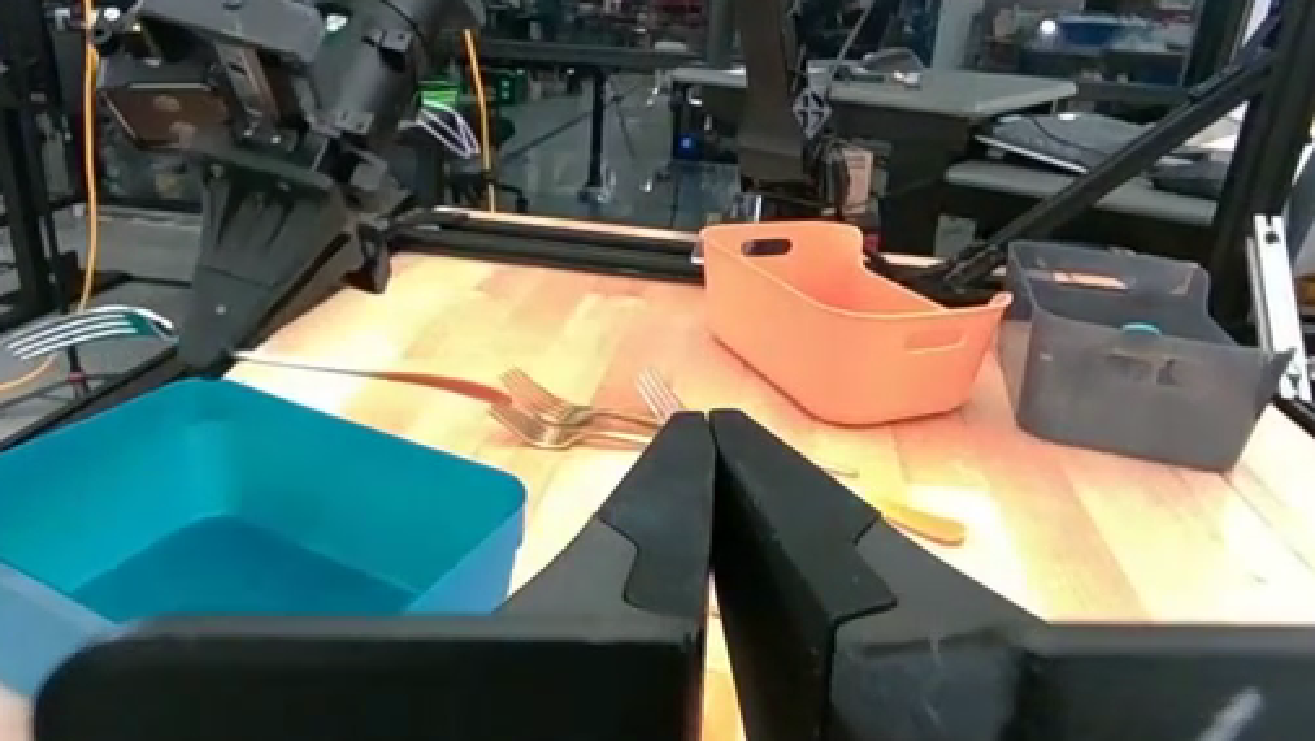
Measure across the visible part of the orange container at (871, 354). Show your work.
Physical size ≈ 19.4 cm
Opposite edges: (705, 265), (974, 383)
Apparent size = sqrt((974 - 705)^2 + (383 - 265)^2) = 294 px
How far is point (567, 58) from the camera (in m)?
3.616
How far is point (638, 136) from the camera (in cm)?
377.7
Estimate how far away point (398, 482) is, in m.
0.344
